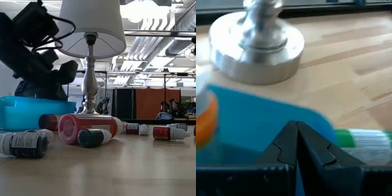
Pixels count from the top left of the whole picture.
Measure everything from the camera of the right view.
Question: Can you tell how far the green bottle located at (373, 146) is from the camera in meters? Round it.
Answer: 0.16

Question: Can you tell how far the surface at (321, 61) is from the camera in meters? Round it.
Answer: 0.29

Question: Can you tell how far the surface at (380, 97) is from the camera in meters? Round it.
Answer: 0.27

Question: Can you tell how far the surface at (354, 151) is from the camera in meters? Round it.
Answer: 0.16

Question: Can you tell how far the surface at (216, 32) is from the camera in meters? Round it.
Answer: 0.22

Question: Can you tell how far the surface at (278, 121) is from the camera in meters? Round it.
Answer: 0.12

